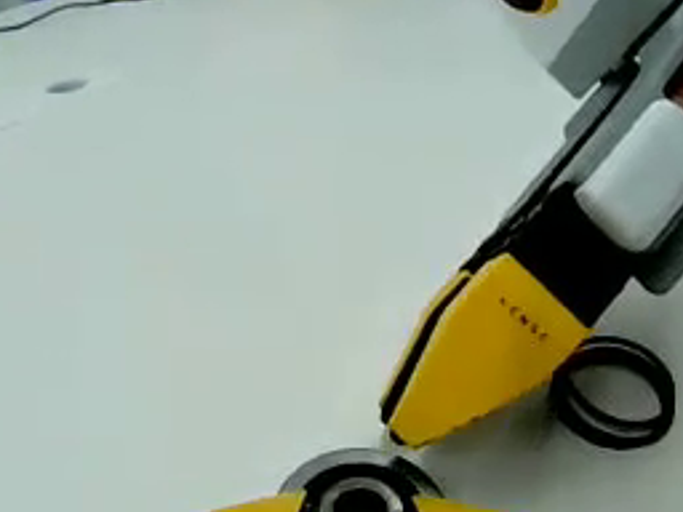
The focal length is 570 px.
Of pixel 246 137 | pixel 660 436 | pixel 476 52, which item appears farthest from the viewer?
pixel 476 52

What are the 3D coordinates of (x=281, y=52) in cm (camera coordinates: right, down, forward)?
(-5.5, -18.5, 48.9)

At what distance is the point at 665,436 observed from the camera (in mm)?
159

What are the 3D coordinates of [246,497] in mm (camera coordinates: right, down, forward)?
(-26, 67, 146)

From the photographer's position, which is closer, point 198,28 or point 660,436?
point 660,436

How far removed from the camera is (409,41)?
53.0 cm

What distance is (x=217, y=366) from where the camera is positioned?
0.186m

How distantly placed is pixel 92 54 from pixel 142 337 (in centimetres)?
42.9

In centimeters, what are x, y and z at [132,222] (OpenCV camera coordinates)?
(-10.0, -1.5, 25.7)

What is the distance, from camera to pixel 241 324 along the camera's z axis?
0.203 metres

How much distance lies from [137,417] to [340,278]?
9.8cm

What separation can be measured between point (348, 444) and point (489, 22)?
0.604m

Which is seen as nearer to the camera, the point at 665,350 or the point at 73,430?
the point at 73,430

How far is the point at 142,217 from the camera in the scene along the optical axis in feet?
0.853

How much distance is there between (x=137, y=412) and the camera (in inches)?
6.63

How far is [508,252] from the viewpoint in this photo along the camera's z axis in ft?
0.407

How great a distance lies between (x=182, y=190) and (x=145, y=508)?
17.8 centimetres

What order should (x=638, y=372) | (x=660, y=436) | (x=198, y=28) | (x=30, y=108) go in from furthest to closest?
(x=198, y=28) > (x=30, y=108) > (x=638, y=372) > (x=660, y=436)

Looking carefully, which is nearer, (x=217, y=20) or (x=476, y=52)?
(x=476, y=52)

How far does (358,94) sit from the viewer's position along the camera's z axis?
396 mm

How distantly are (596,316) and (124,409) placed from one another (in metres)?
0.142

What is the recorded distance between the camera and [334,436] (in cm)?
16.5

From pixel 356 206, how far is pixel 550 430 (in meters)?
0.146
